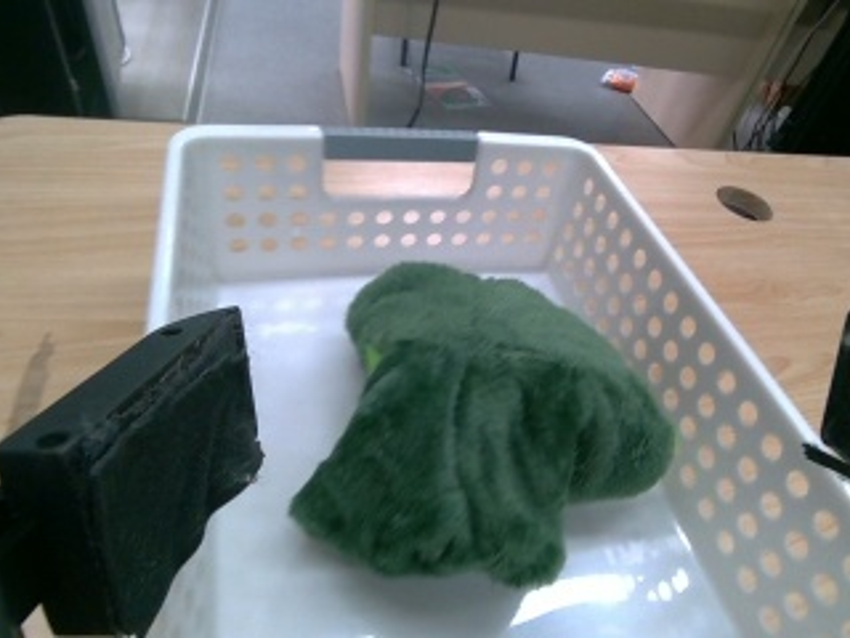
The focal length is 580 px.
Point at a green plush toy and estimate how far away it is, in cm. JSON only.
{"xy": [492, 410], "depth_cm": 20.0}
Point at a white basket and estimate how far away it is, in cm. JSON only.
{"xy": [766, 439], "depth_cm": 21.0}
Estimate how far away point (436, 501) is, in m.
0.176
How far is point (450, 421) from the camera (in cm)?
19.2
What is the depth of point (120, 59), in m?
1.559
